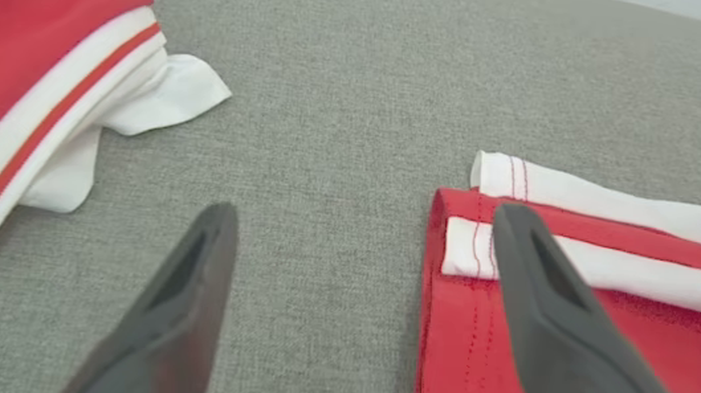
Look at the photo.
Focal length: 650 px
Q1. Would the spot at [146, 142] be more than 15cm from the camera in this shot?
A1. yes

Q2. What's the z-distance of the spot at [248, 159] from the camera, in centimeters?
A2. approximately 22.5cm

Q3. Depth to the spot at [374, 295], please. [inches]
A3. approximately 7.8in

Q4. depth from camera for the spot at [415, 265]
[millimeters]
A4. approximately 209mm

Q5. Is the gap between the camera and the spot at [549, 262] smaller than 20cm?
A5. yes

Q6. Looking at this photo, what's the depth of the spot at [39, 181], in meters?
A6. approximately 0.185m

